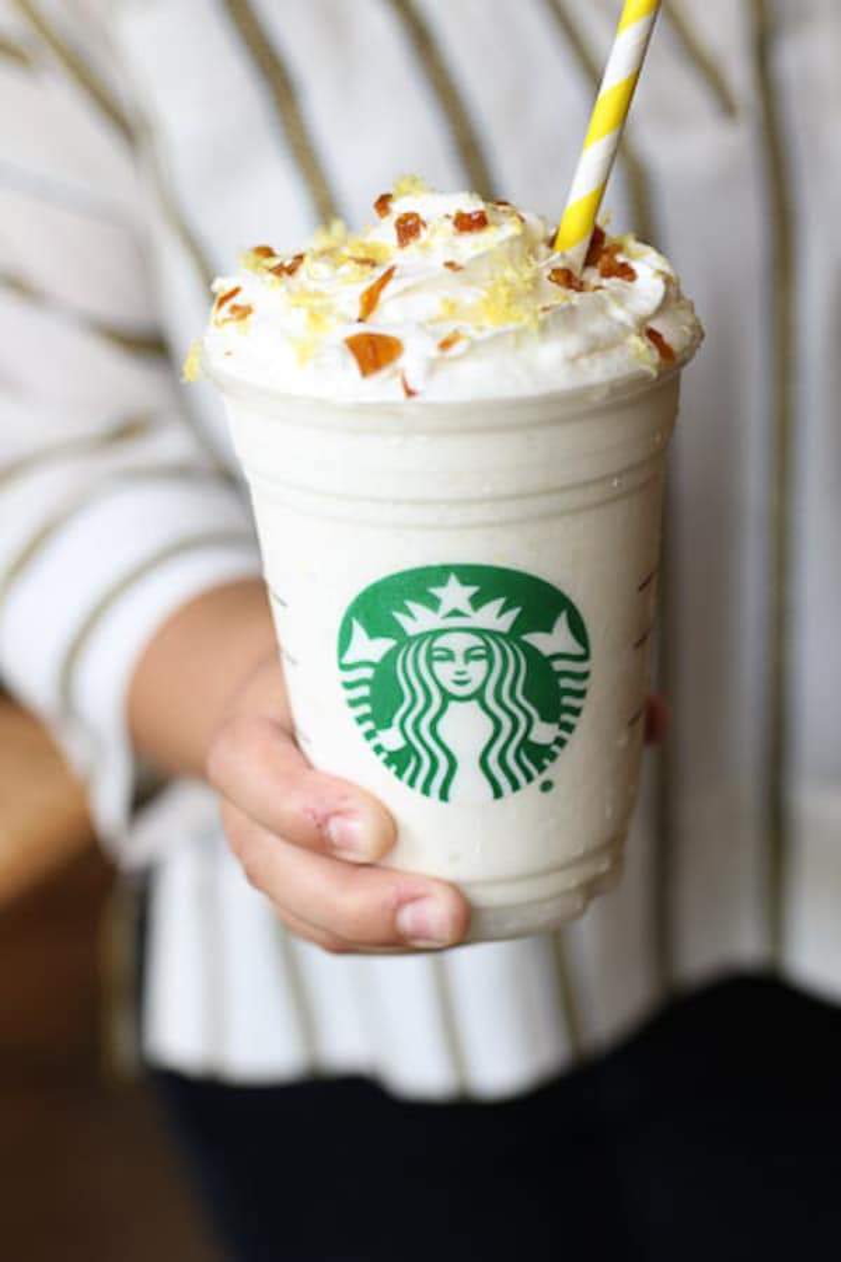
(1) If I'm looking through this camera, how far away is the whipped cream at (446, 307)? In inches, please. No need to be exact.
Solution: 19 inches
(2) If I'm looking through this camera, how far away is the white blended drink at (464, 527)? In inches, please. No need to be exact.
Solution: 19 inches
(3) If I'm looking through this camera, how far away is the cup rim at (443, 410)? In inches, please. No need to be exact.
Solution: 18 inches
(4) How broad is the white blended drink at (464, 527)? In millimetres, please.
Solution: 84 millimetres
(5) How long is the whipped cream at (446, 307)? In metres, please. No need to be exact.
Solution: 0.10 metres
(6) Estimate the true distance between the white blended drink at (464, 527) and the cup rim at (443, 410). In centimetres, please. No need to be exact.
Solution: 3 centimetres
